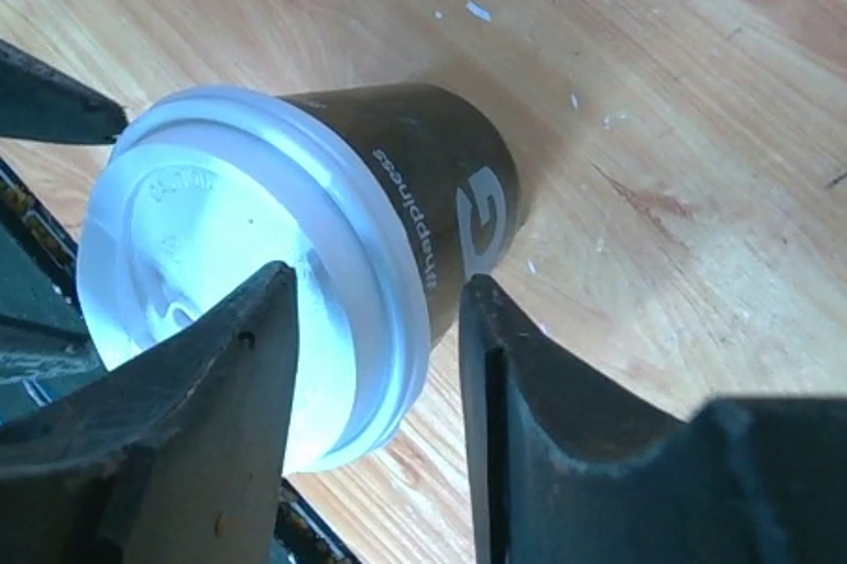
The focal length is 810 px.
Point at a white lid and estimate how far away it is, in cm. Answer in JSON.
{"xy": [237, 188], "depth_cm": 15.5}
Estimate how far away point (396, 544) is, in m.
0.317
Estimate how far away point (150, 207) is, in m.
0.171
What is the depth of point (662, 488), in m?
0.040
